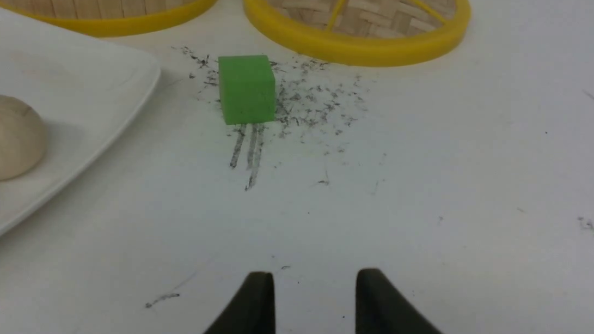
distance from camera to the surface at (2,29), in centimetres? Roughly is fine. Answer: 39 centimetres
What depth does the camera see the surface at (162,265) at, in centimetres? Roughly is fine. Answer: 25 centimetres
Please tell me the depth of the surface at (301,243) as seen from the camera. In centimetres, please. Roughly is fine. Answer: 27 centimetres
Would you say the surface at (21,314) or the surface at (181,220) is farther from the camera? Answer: The surface at (181,220)
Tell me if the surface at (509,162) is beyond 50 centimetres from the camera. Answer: No
